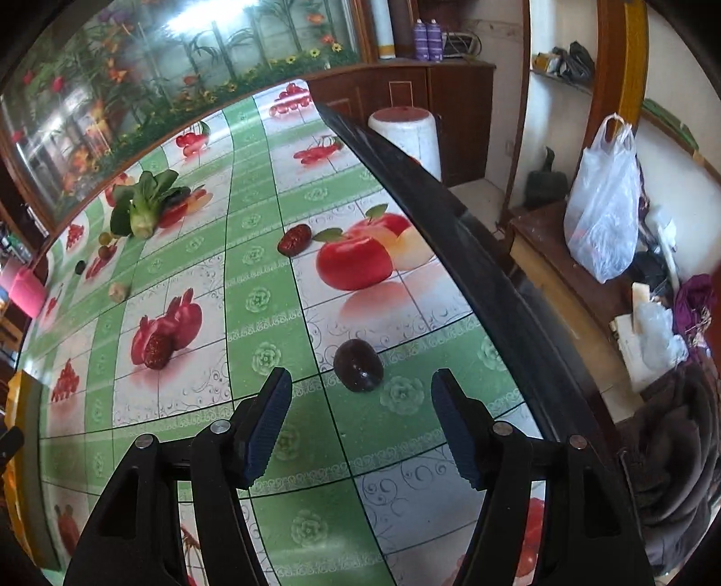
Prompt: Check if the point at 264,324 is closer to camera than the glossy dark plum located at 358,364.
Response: nope

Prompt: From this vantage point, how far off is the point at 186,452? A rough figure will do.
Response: about 6cm

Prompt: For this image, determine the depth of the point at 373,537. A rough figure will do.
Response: about 10cm

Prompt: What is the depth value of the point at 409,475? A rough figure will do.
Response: about 11cm

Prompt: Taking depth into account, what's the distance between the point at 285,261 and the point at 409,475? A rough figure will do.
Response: about 17cm

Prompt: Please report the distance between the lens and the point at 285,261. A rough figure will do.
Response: about 21cm

